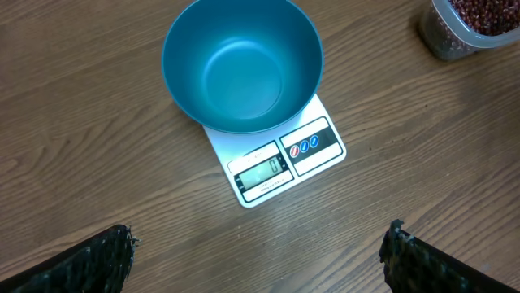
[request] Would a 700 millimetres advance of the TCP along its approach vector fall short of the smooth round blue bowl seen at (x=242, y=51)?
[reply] nope
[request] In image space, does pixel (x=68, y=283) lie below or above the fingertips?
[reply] below
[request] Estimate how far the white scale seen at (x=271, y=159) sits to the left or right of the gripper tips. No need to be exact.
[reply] right by 14 millimetres
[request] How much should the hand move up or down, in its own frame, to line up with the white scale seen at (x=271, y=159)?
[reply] down by 88 millimetres
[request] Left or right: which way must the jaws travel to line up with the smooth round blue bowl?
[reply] left
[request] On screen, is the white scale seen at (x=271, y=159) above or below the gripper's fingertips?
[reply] above
